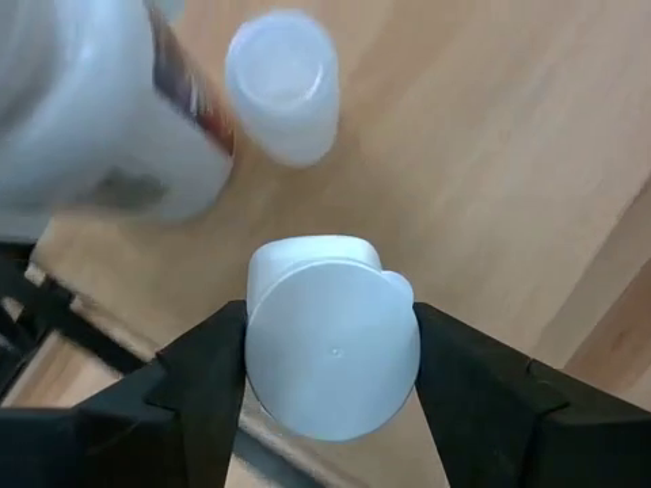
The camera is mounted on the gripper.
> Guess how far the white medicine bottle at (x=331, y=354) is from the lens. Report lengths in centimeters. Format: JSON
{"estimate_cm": 9.3}
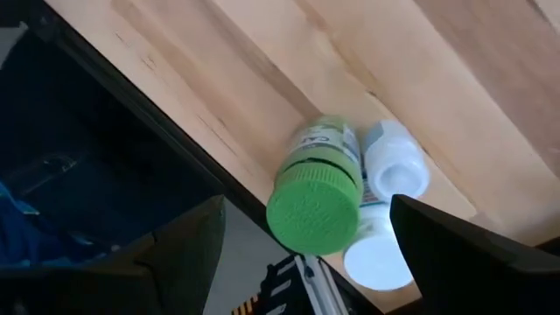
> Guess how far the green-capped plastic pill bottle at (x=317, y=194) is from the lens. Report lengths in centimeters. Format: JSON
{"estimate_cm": 12.6}
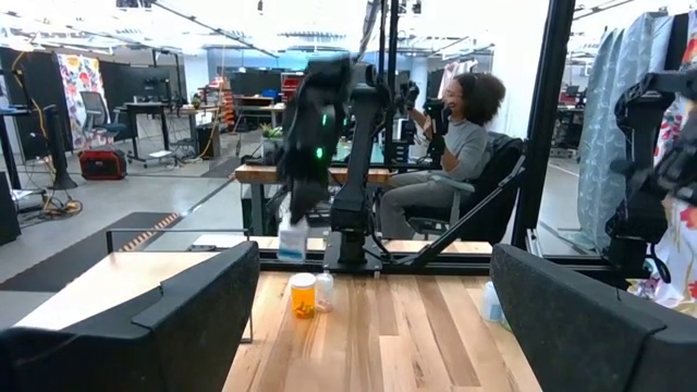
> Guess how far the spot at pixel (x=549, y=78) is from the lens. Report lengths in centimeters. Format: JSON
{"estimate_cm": 68.1}
